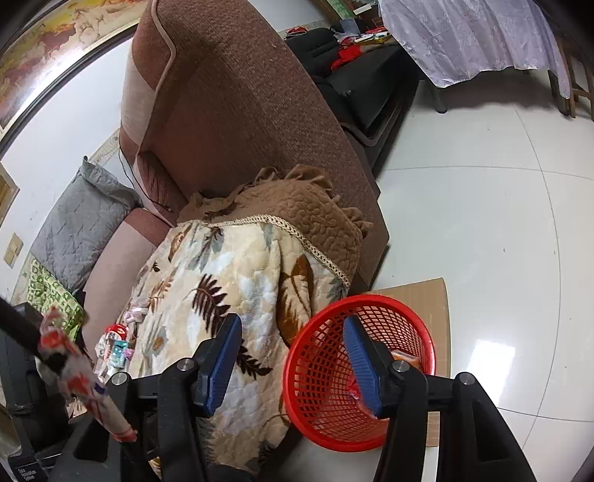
depth reading for the surface at (264,286) (meters): 0.34
depth to the sofa blanket at (234,276) (meters): 0.34
which farther the surface at (283,202) or the surface at (364,99): surface at (364,99)
the surface at (180,390) depth value (meters): 0.06
the surface at (188,313) distance to camera (meters): 0.34
the surface at (258,271) distance from viewpoint (meters): 0.34
distance camera to the surface at (475,200) (meters): 0.62
the sofa blanket at (234,276) distance from the surface at (264,286) (meters): 0.05
